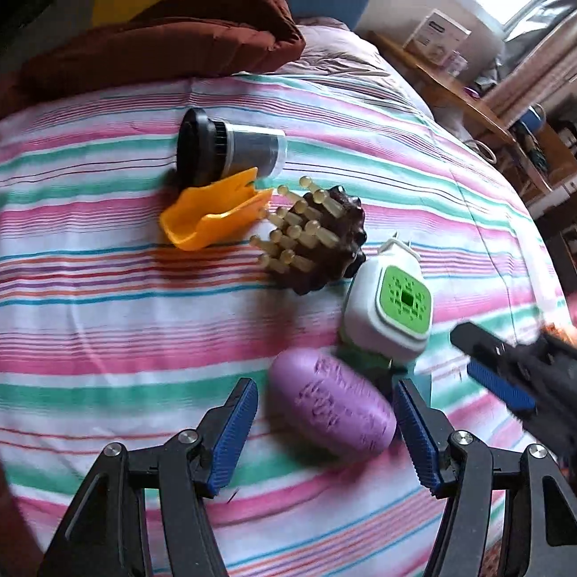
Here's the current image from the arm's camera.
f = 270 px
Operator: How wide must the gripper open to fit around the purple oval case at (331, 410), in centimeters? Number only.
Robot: 4
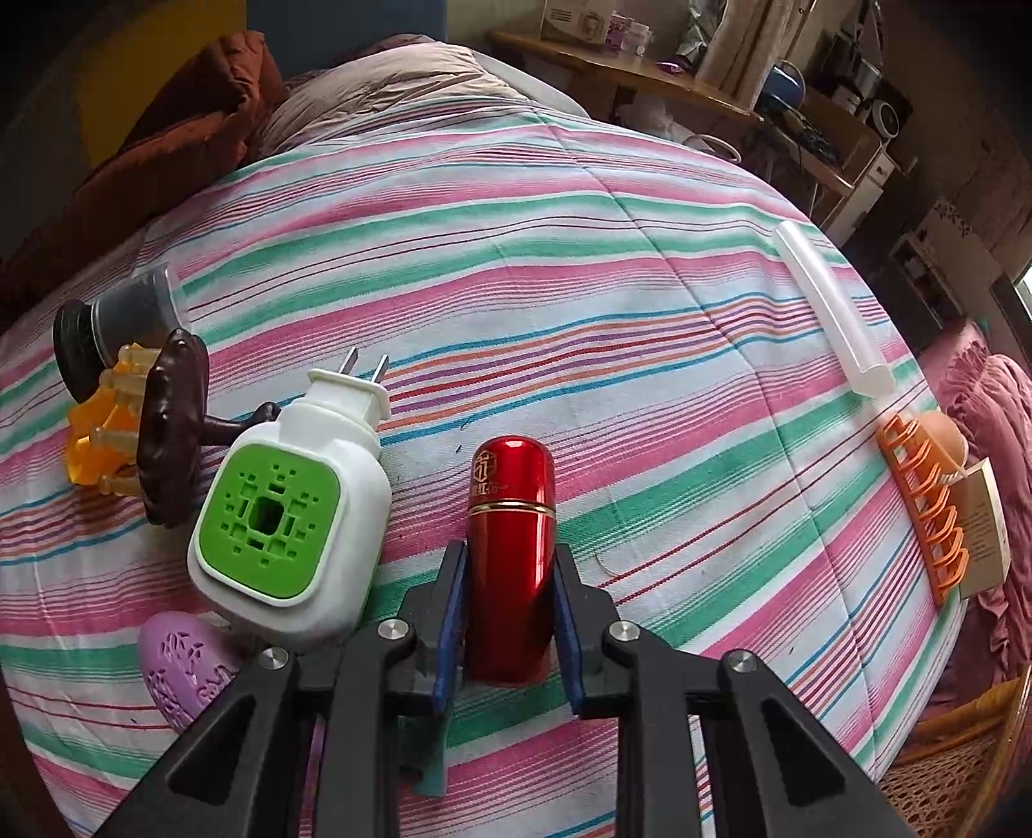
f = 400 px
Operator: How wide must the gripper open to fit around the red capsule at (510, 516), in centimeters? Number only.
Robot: 2
